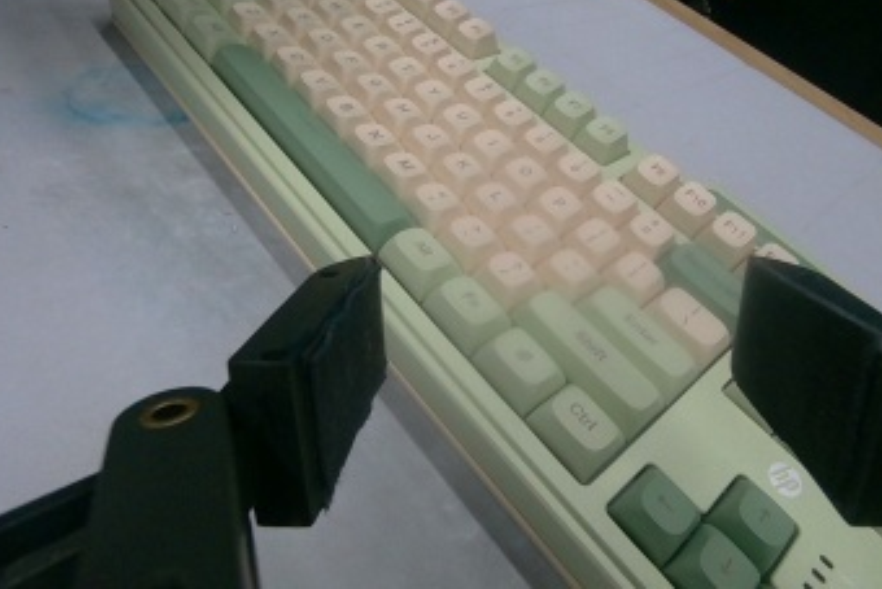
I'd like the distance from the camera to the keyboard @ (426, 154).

21.0 centimeters, roughly.

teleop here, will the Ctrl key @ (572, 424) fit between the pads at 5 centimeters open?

Yes.

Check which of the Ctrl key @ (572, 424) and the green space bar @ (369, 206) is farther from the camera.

The farther one is the green space bar.

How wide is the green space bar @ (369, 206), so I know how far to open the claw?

Something like 1.7 centimeters.

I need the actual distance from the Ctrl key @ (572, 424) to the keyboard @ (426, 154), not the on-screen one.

I get 11.4 centimeters.

